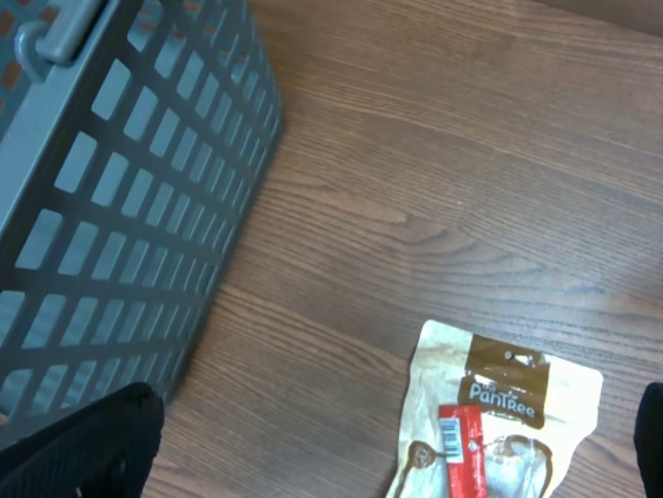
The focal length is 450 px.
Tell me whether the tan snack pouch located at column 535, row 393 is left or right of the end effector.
Right.
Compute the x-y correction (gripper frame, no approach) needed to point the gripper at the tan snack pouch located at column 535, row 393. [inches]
4.6 in right, then 7.7 in down.
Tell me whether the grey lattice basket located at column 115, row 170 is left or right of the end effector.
Left.
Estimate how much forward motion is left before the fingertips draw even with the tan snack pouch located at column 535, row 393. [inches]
8.2 in.
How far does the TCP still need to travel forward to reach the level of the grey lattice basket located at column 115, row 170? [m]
0.139 m.
